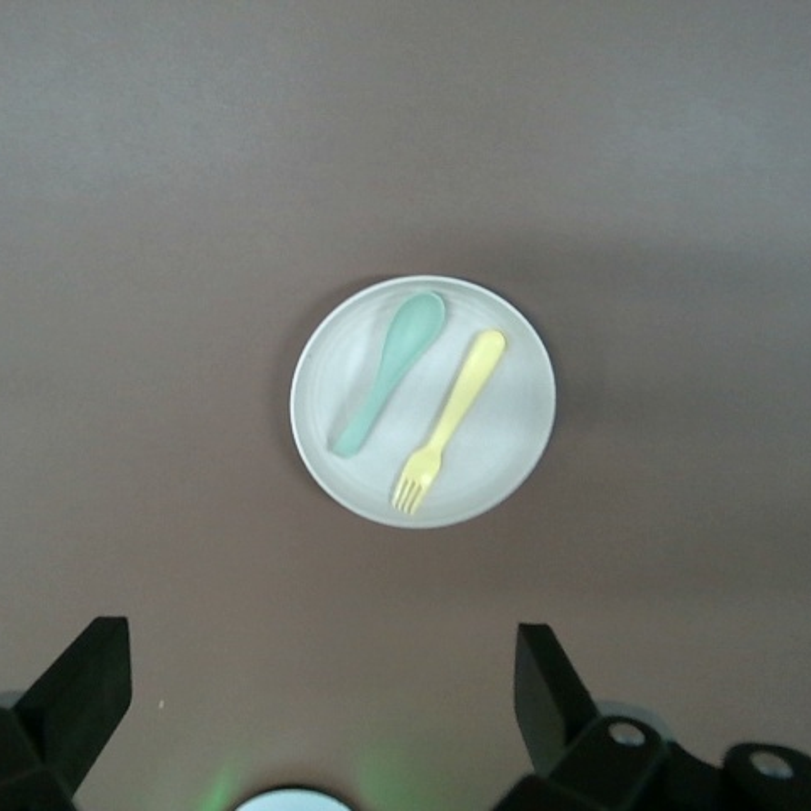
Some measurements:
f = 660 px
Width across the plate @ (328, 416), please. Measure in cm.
20.2 centimeters.
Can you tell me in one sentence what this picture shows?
A teal spoon and a yellow fork lie side by side on a round white plate on a plain brownish-grey surface, with black gripper jaws at the bottom corners.
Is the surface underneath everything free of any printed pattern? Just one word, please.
Yes
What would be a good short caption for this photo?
Spoon and fork on a plate
